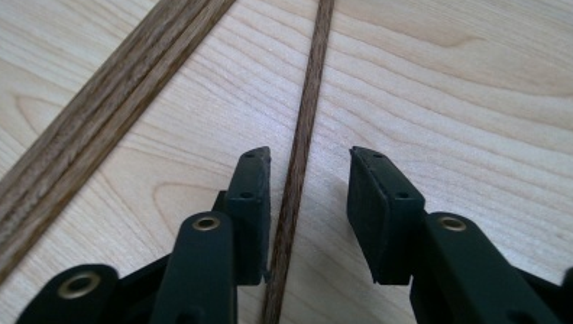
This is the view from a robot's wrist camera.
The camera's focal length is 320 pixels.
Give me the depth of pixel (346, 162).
118 millimeters.
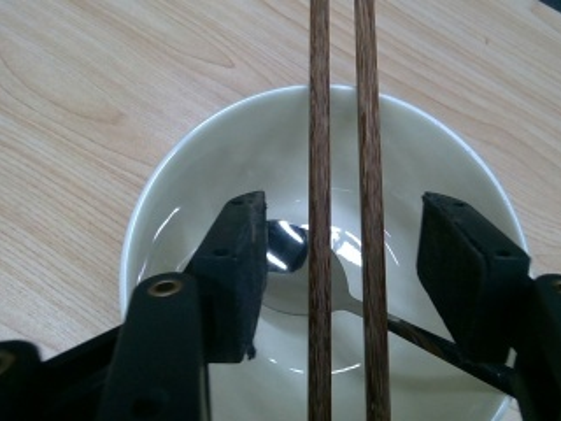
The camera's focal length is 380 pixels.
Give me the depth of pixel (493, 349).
76 millimeters.
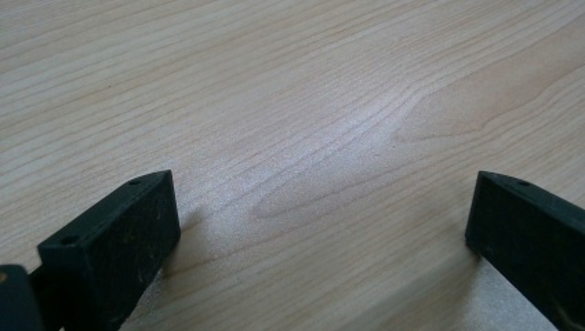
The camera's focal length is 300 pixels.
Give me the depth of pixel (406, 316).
88 millimeters.
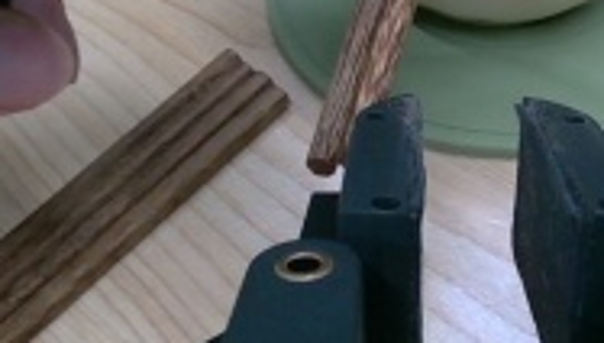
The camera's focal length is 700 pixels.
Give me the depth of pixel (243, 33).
235 millimeters.
